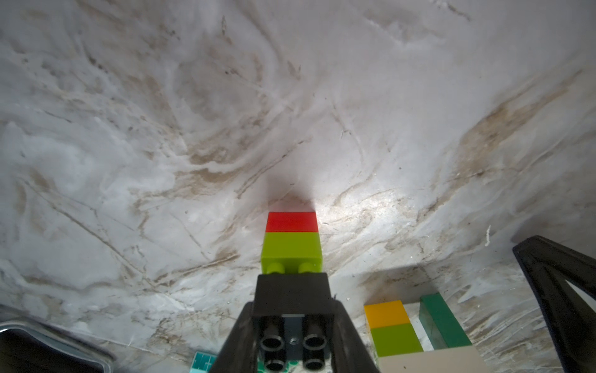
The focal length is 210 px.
Could you work out the distance between point (250, 272) and the black brick seen at (292, 291)? Report lengths in cm. The distance is about 8.5 centimeters.
Next: the lime brick seen at (292, 250) or the red brick seen at (292, 221), which is closer to the camera? The lime brick is nearer.
Say how far the red brick seen at (292, 221) is from the lime brick seen at (292, 250). Report lengths in cm. Somewhere around 2.5 centimeters.
Depth of point (244, 87) from the viewer? Report lengths in cm. Approximately 10.7 centimeters.
How far away from the viewer does point (342, 328) sit? Report lengths in cm. Roughly 7.5 centimeters.
Tell me how far into the scene the black brick seen at (292, 291) sits, measured from the camera. Report lengths in cm. Maybe 9.1 centimeters.
quick check: point (488, 98) or point (385, 242) closer to cam? That would be point (488, 98).
